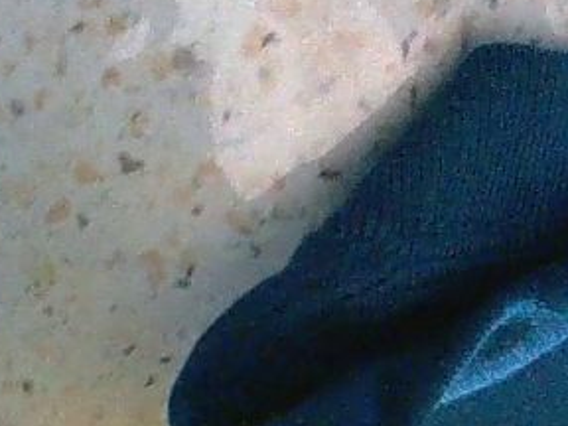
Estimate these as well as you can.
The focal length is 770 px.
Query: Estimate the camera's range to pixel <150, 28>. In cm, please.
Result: 7.5 cm
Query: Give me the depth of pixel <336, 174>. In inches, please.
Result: 3.5 in
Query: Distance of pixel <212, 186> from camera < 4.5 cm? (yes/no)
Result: No
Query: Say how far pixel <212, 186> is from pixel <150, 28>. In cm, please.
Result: 1.8 cm
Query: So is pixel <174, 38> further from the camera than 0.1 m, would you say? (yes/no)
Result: No
